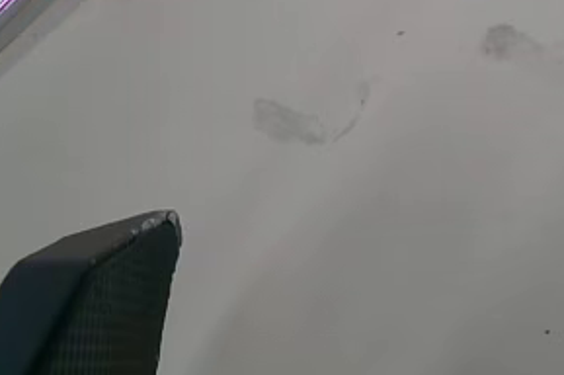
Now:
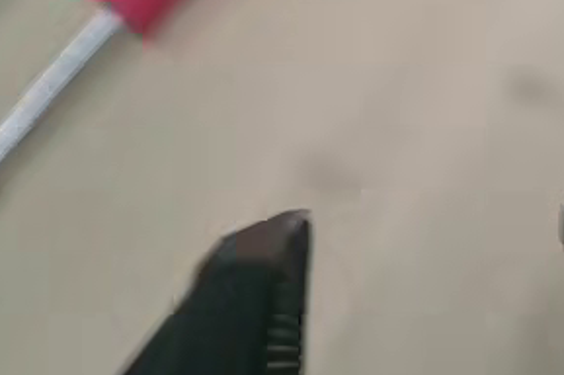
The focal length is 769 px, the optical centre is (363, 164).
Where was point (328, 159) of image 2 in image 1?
[291, 107]
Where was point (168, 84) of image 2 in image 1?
[119, 23]
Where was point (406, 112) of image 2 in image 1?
[375, 62]
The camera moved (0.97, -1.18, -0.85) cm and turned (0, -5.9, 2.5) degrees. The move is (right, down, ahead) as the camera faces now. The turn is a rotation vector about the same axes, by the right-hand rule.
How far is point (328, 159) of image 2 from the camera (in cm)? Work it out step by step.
In image 1: (291, 107)
Lens distortion: small
Corrected for the turn = (291, 107) rotated by (0, 5.9, -2.5) degrees = (368, 109)
Disparity in y = 109 - 159 = -50 px
Pixels from centre = 109 - 164 = -55 px
Depth = (focal length * move down - pixels from centre * move ahead) / disparity = (769 * (-1.18) - (-55) * (-0.85)) / (-50) = (-907.42 - 46.75) / (-50) = -954.17 / (-50) = 19.1 cm
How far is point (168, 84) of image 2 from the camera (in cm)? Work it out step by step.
In image 1: (119, 23)
Lens distortion: small
Corrected for the turn = (119, 23) rotated by (0, 5.9, -2.5) degrees = (198, 36)
Disparity in y = 36 - 84 = -48 px
Pixels from centre = 36 - 164 = -128 px
Depth = (focal length * move down - pixels from centre * move ahead) / disparity = (769 * (-1.18) - (-128) * (-0.85)) / (-48) = (-907.42 - 108.8) / (-48) = -1016.22 / (-48) = 21.2 cm
